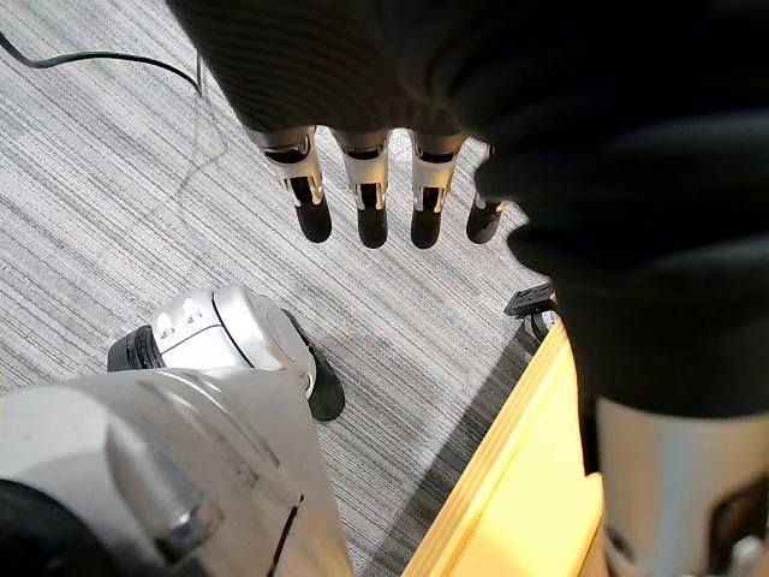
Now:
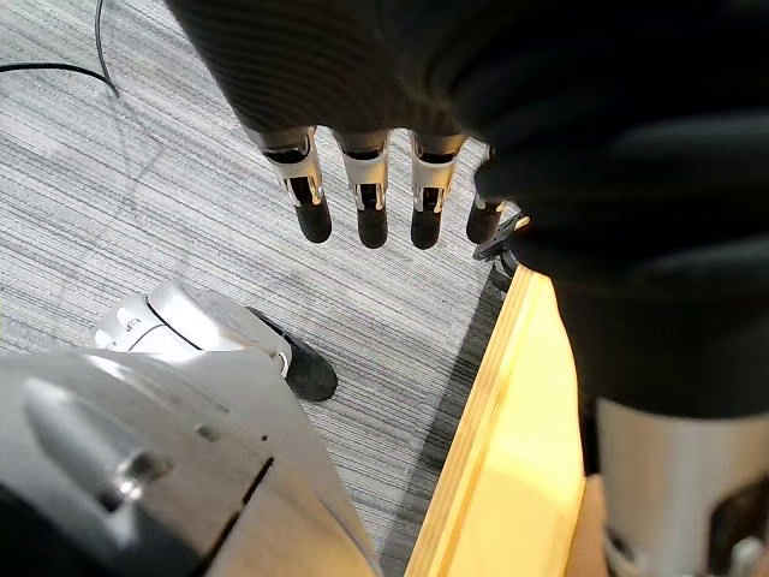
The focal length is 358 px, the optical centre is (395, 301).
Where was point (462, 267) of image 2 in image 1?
[490, 319]
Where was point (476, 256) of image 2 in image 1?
[507, 311]
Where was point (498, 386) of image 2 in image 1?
[504, 455]
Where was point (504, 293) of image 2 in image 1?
[528, 355]
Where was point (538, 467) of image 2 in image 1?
[532, 546]
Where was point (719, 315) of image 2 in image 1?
on the gripper
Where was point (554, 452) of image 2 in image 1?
[551, 534]
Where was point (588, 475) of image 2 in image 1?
on the gripper
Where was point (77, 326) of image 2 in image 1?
[120, 296]
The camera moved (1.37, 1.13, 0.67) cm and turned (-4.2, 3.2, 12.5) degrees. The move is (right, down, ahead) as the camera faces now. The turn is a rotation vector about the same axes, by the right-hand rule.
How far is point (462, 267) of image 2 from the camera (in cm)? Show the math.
In image 1: (490, 319)
Lens distortion: small
Without the rotation = (490, 319) rotated by (4.2, -3.2, -12.5) degrees = (468, 274)
Parallax in y = 274 - 267 = 7 px, too small to triangulate
Depth by eye ≈ 65.6 cm
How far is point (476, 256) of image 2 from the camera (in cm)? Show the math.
In image 1: (507, 311)
Lens distortion: small
Without the rotation = (507, 311) rotated by (4.2, -3.2, -12.5) degrees = (483, 263)
Parallax in x = 483 - 476 = 7 px, too small to triangulate
Depth by eye ≈ 66.1 cm
